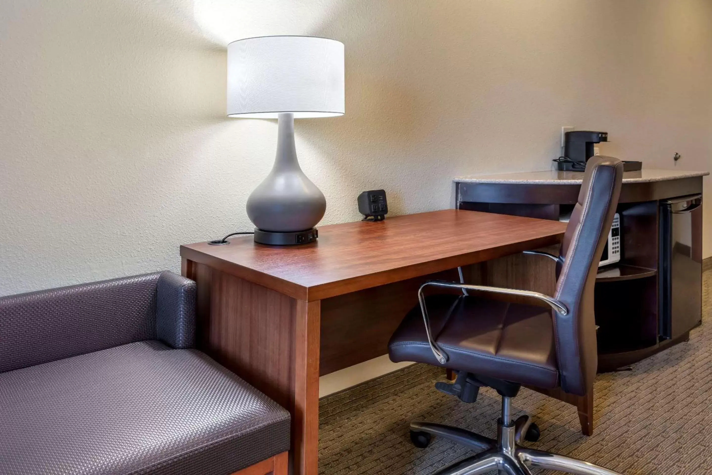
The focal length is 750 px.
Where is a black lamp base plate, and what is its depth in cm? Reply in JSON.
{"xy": [285, 237], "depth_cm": 242.2}
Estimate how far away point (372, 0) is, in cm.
296.1
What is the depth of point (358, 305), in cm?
288.2
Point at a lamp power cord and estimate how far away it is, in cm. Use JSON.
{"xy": [225, 238], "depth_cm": 251.1}
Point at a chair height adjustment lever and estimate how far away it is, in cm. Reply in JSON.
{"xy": [461, 387], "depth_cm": 224.1}
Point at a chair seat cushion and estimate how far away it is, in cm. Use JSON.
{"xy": [482, 338], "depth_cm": 223.2}
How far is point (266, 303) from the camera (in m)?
2.10
